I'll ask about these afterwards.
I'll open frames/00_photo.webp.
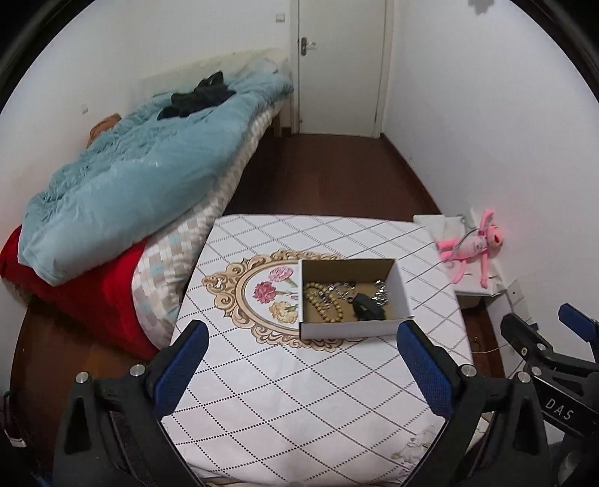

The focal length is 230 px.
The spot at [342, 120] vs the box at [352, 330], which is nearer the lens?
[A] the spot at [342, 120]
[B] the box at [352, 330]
B

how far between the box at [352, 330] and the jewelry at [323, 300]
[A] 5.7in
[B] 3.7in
B

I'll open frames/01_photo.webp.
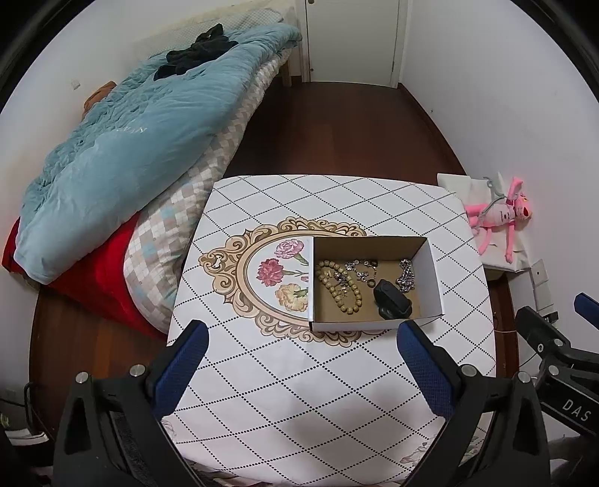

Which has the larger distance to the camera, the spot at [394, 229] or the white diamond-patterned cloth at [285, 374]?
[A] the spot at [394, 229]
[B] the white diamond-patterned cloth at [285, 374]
A

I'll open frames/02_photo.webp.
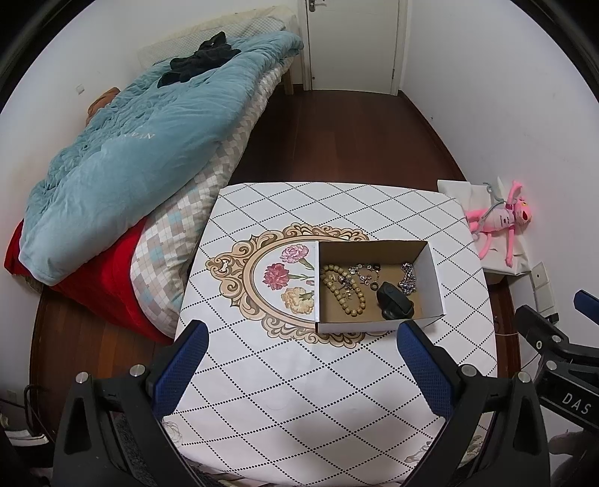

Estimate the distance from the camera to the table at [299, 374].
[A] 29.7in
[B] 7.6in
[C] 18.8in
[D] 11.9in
D

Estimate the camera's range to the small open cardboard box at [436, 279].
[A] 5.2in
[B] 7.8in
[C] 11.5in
C

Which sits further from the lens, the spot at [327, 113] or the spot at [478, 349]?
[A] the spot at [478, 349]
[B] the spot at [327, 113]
B

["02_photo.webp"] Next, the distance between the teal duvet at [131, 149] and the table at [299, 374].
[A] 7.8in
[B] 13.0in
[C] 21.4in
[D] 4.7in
C

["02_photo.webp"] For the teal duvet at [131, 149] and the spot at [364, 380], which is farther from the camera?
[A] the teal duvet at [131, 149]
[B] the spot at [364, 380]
A

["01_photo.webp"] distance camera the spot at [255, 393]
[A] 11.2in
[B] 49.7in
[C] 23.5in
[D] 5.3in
A

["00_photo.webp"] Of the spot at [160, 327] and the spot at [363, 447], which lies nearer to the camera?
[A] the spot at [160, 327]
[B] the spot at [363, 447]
B

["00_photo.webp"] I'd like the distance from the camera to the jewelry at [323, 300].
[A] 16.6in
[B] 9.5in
A

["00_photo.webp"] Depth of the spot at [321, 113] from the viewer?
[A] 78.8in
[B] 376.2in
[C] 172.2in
A

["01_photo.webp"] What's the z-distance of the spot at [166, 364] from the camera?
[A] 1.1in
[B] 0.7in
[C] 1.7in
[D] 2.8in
D

